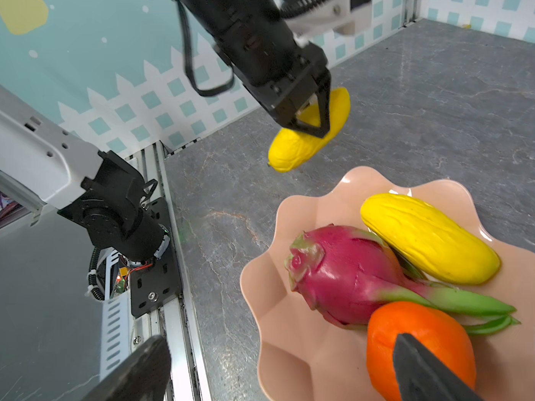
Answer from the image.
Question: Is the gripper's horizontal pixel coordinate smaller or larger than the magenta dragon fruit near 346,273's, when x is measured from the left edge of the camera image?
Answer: Smaller.

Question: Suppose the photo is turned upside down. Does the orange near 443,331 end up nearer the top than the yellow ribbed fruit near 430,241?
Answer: Yes.

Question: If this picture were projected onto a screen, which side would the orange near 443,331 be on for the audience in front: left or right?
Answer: Right.

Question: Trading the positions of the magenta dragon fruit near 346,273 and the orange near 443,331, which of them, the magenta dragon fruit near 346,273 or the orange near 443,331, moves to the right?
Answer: The magenta dragon fruit.

